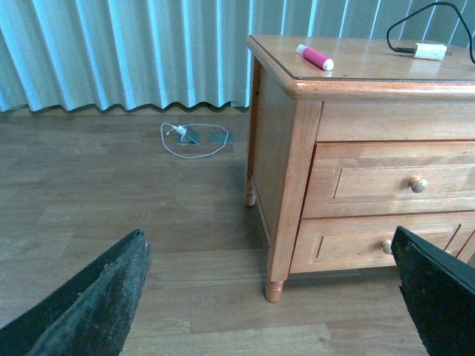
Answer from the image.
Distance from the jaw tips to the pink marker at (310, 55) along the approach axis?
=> 0.422 metres
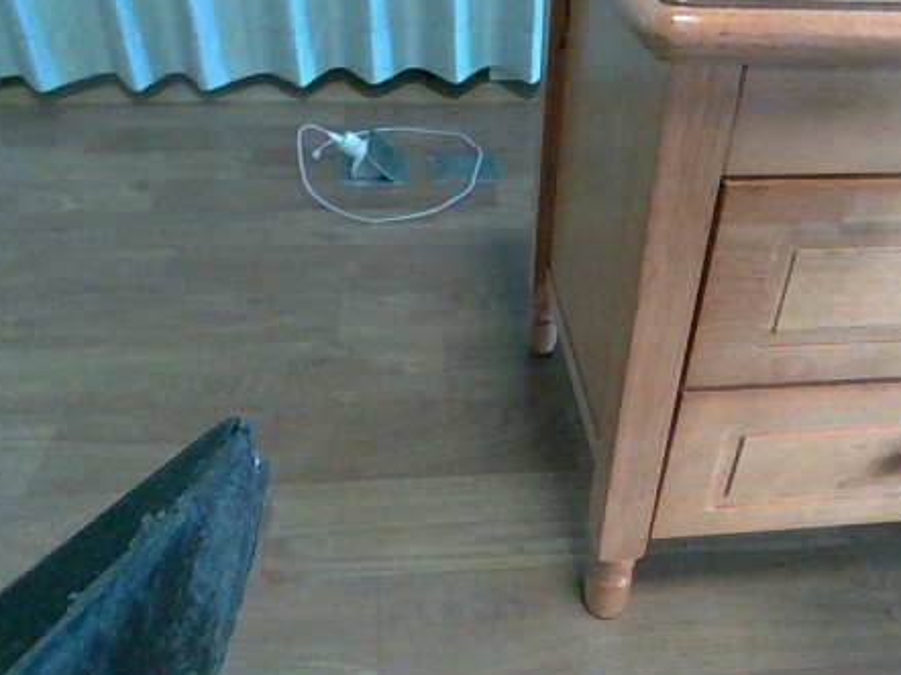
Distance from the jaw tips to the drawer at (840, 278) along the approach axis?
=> 0.343 metres
